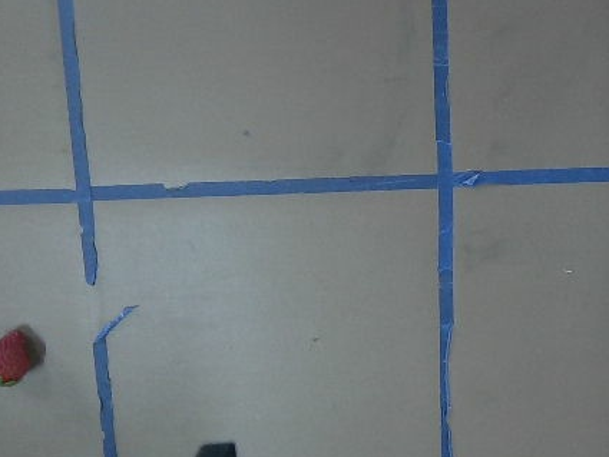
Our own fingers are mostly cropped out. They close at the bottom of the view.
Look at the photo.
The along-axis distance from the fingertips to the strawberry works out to 27.5 cm.
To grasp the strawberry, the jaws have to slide left.
